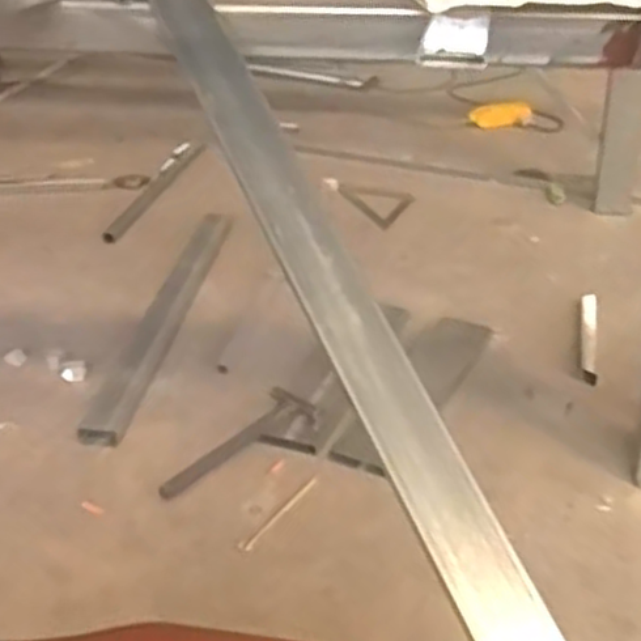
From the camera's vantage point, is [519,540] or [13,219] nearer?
[519,540]

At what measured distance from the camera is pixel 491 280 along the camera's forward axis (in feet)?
6.349

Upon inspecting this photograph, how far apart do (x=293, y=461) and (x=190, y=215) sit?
98.7cm

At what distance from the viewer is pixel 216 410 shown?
1.482m

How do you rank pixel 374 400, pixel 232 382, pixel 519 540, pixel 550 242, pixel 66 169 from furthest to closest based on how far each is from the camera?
1. pixel 66 169
2. pixel 550 242
3. pixel 232 382
4. pixel 519 540
5. pixel 374 400

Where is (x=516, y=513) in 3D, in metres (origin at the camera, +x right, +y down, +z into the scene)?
(0.265, 0.262, 1.260)

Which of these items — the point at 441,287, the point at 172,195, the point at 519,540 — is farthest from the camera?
the point at 172,195

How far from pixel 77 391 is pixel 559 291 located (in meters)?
0.965

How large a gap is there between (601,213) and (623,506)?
1.171 meters

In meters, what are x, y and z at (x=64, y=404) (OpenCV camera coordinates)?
(-0.414, 0.137, 1.501)

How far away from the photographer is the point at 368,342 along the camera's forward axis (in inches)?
25.88

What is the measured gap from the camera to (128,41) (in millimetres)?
920

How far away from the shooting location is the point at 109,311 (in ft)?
5.978

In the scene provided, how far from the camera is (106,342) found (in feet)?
5.575

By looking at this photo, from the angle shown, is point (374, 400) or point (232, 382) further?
point (232, 382)

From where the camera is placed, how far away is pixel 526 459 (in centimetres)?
135.5

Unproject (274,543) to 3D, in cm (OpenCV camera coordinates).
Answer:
(-6.1, 29.1, 121.1)

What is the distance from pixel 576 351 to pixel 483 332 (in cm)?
16.8

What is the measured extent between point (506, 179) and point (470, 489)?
2.031 meters

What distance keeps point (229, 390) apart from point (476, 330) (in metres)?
0.482

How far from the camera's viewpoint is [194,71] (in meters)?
0.795

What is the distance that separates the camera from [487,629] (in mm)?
555
